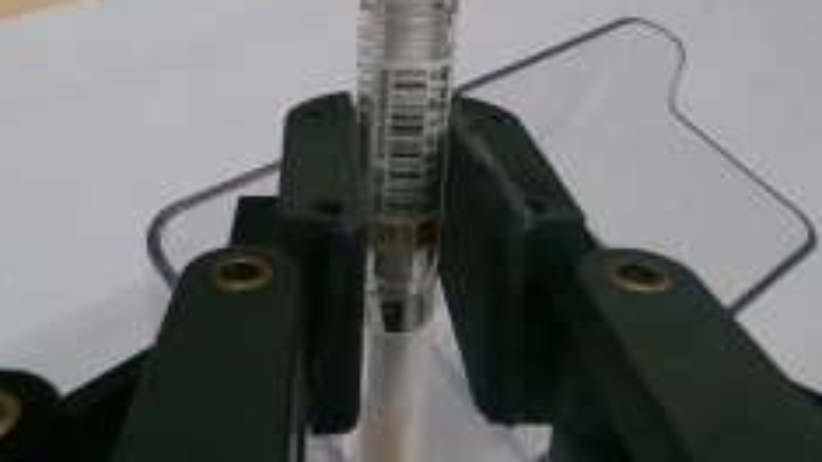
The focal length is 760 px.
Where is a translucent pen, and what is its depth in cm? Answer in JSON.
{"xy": [386, 428], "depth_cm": 11.6}
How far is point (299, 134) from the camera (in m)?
0.103
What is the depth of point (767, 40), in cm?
37.0
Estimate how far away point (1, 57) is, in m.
0.274
